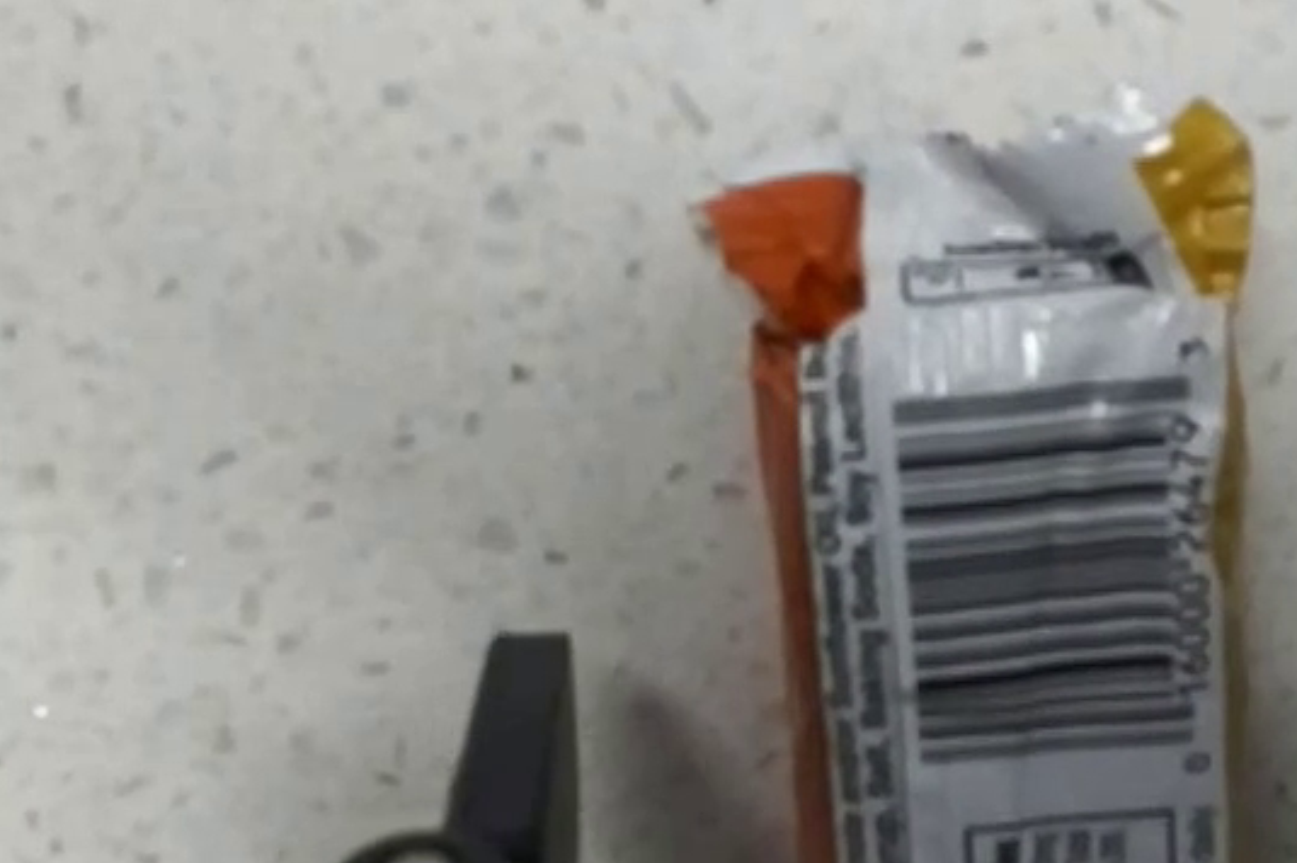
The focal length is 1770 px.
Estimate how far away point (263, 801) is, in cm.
18.4
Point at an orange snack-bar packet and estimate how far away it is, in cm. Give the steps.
Pixel: (992, 343)
Edges: (784, 644), (1227, 589)
Apparent size = sqrt((1227 - 784)**2 + (644 - 589)**2) = 446 px
True size ~ 3.7 cm
Depth = focal length * true size / apparent size = 1770 * 3.7 / 446 = 14.7 cm
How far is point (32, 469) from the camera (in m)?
0.175
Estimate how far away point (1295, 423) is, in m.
0.168
